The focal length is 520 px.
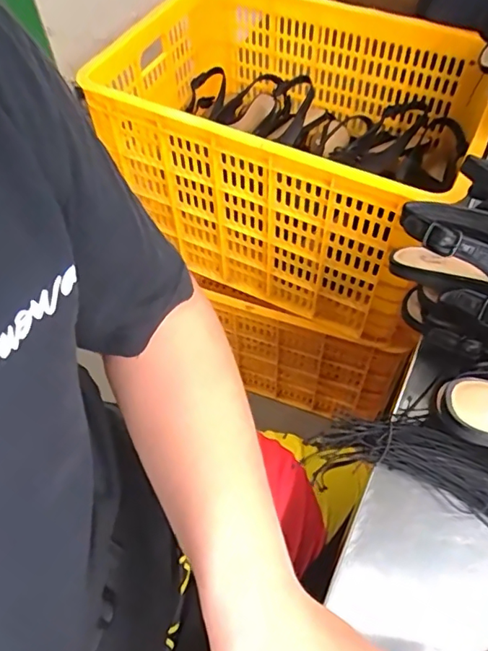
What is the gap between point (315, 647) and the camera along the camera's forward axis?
10.72 inches

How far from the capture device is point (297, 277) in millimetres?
943

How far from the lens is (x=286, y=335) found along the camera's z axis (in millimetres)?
1076

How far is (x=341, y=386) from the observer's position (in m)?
1.157

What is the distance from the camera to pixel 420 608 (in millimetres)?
414

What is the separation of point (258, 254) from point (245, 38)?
0.527 meters

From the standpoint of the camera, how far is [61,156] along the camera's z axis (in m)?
0.243

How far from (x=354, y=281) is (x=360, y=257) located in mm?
62

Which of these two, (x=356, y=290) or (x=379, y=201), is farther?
(x=356, y=290)

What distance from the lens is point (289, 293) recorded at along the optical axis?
3.262 feet

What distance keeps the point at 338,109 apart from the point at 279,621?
3.403 feet

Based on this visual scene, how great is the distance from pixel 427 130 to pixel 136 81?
1.877 feet

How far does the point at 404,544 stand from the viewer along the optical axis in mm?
430

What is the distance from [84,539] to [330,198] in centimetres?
57.1

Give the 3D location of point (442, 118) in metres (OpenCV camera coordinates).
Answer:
(0.384, -0.401, 0.986)

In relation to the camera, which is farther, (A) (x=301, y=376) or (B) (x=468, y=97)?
(A) (x=301, y=376)

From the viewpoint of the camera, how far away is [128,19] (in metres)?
1.482

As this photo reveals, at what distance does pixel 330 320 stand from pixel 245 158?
372 millimetres

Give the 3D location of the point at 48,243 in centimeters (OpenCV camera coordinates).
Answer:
(-8.9, -3.7, 23.7)

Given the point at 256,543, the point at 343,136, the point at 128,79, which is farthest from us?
the point at 343,136

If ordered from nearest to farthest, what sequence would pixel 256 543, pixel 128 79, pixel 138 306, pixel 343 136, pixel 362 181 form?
pixel 256 543, pixel 138 306, pixel 362 181, pixel 128 79, pixel 343 136

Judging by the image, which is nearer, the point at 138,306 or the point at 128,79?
the point at 138,306

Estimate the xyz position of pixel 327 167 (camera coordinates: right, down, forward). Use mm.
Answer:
(112, -213, 692)
